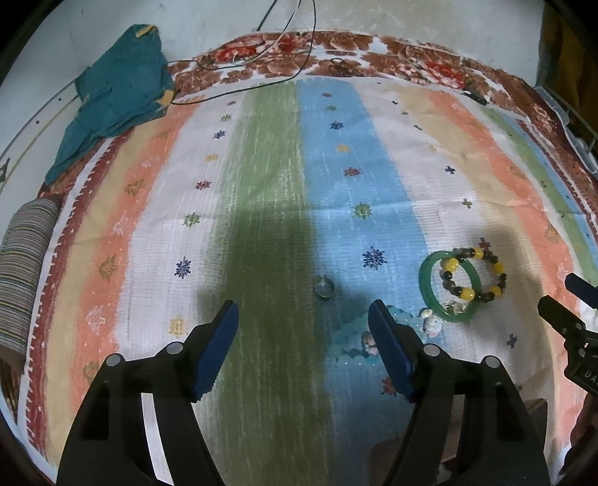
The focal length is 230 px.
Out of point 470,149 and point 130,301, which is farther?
point 470,149

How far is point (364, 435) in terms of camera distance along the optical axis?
5.13 inches

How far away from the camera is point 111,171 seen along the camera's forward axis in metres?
0.317

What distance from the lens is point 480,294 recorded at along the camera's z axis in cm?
17.8

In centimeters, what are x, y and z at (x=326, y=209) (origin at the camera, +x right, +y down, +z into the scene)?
(2.5, -4.0, 24.2)

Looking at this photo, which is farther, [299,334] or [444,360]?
[299,334]

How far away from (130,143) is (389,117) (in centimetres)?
52.9

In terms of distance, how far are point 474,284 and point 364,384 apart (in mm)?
149

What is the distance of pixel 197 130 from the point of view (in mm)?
341

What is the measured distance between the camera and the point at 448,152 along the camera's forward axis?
11.36 inches

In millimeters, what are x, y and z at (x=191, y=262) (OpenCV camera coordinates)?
(-112, 16, 211)

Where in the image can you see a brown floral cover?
(373, 52)

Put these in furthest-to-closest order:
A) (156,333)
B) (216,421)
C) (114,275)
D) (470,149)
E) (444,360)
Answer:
1. (470,149)
2. (114,275)
3. (156,333)
4. (216,421)
5. (444,360)

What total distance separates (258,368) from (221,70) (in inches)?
28.19

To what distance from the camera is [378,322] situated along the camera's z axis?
0.324 feet

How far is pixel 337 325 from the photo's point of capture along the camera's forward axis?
18.1cm

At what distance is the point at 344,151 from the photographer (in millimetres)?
289

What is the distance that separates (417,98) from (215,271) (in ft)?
1.745
